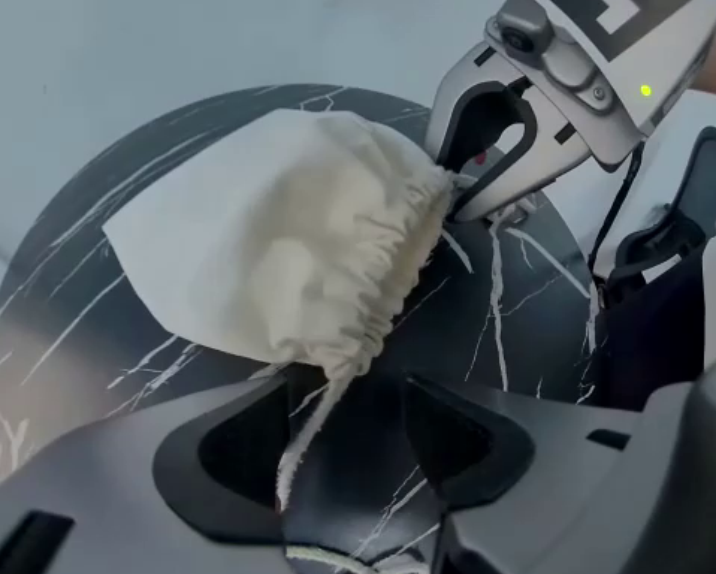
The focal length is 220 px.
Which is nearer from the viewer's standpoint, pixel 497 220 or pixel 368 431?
pixel 368 431

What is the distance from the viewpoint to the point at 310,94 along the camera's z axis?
0.314m

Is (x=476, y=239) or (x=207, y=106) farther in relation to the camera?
(x=207, y=106)

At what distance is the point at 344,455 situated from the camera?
0.103m

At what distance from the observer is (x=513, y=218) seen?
190 millimetres

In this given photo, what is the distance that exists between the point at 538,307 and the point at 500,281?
0.037 metres

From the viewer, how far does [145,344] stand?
11.6cm

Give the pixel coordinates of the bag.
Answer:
(271, 253)

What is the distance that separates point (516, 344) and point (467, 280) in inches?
2.19

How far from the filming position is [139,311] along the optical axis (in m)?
0.125

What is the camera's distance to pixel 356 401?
116mm

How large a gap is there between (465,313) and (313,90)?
0.456 meters

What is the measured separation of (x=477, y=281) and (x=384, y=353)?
87 millimetres

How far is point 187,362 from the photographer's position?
0.379 ft

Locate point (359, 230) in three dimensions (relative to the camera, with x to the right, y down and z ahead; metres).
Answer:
(0.001, -0.026, 0.104)

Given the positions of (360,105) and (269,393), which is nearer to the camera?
(269,393)

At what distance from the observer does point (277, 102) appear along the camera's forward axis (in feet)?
0.972

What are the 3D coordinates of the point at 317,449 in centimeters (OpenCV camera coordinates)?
(-2.0, 8.4, 10.4)
